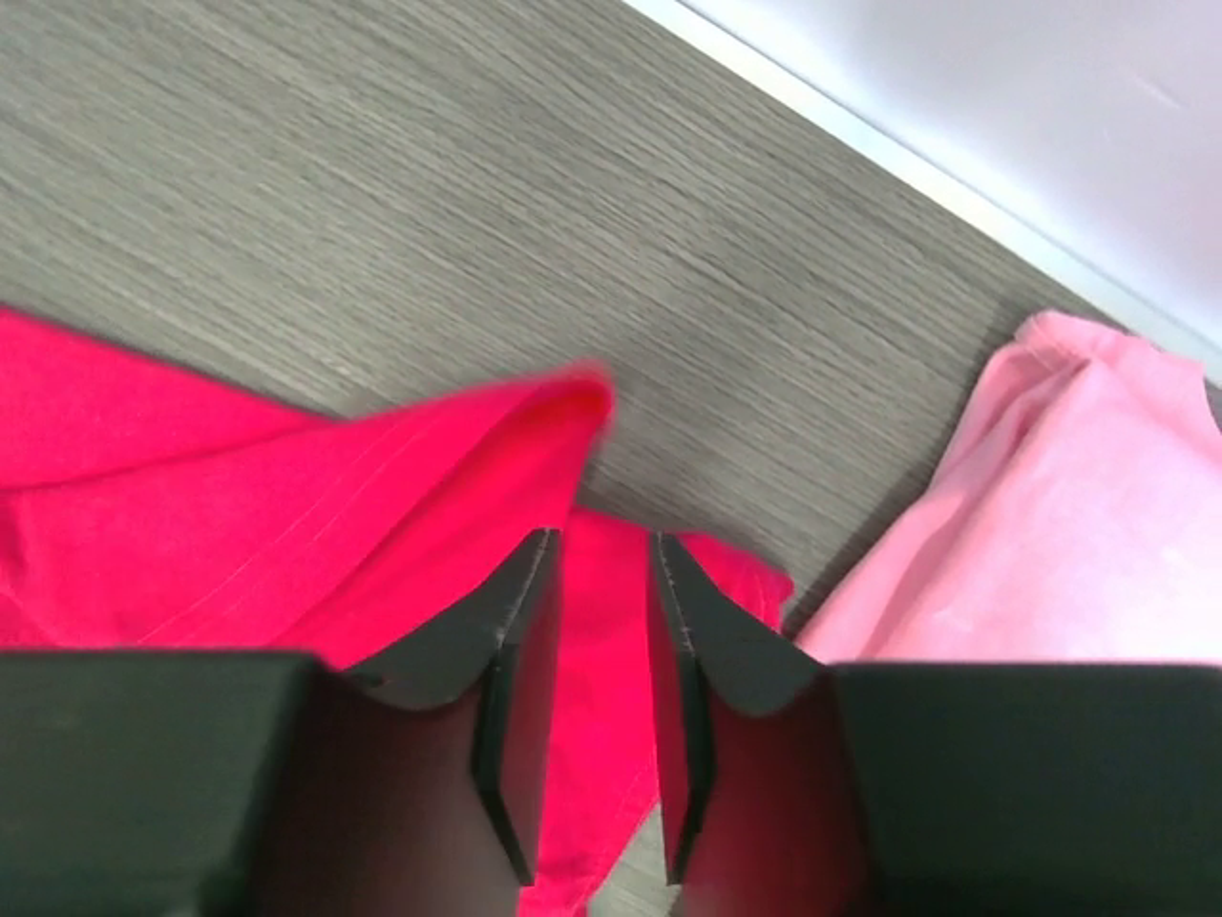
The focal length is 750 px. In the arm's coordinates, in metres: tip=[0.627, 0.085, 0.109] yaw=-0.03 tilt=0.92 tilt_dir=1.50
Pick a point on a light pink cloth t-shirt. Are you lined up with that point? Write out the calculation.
Light pink cloth t-shirt: at (1062, 533)
Spot straight below the gripper: (588, 527)
Offset right in the image ≈ 0.127 m
Offset up in the image ≈ 0.001 m
Image right, in the arm's axes = (cos(yaw), sin(yaw)) = (cos(-0.03), sin(-0.03)) = (1.000, -0.030)
Image up, in the arm's axes = (-sin(yaw), cos(yaw)) = (0.030, 1.000)
Move = offset right · image right + offset up · image up = 0.127 · (1.000, -0.030) + 0.001 · (0.030, 1.000) = (0.127, -0.003) m
Target = tip + move = (0.627, 0.085) + (0.127, -0.003) = (0.754, 0.082) m
Length of the move = √(0.127² + (-0.003)²) = 0.127 m
Lined up (within 0.02 m)? 0.127 ≥ 0.02, so no
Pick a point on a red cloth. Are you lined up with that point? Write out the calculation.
Red cloth: at (184, 511)
Spot straight below the gripper: (588, 527)
Offset right in the image ≈ -0.120 m
Offset up in the image ≈ 0.004 m
Image right, in the arm's axes = (cos(yaw), sin(yaw)) = (cos(-0.03), sin(-0.03)) = (1.000, -0.030)
Image up, in the arm's axes = (-sin(yaw), cos(yaw)) = (0.030, 1.000)
Move = offset right · image right + offset up · image up = -0.120 · (1.000, -0.030) + 0.004 · (0.030, 1.000) = (-0.120, 0.008) m
Target = tip + move = (0.627, 0.085) + (-0.120, 0.008) = (0.507, 0.093) m
Length of the move = √((-0.120)² + 0.008²) = 0.120 m
Lined up (within 0.02 m)? 0.120 ≥ 0.02, so no
